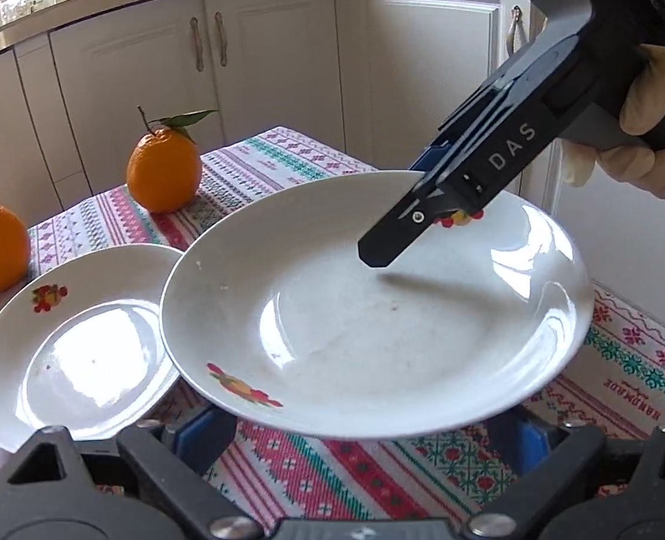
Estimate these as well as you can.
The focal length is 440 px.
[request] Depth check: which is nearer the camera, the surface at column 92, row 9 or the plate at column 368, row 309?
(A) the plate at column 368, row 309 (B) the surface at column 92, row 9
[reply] (A) the plate at column 368, row 309
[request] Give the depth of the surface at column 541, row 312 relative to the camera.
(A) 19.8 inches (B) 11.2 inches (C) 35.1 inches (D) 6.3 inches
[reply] (D) 6.3 inches
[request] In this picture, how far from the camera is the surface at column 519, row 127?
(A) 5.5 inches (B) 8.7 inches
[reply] (A) 5.5 inches
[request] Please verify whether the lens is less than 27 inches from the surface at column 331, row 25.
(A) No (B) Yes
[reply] (A) No
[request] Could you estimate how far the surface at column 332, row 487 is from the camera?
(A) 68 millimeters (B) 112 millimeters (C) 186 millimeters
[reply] (C) 186 millimeters
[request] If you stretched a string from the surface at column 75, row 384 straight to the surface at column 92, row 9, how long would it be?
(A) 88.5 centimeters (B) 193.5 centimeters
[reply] (A) 88.5 centimeters
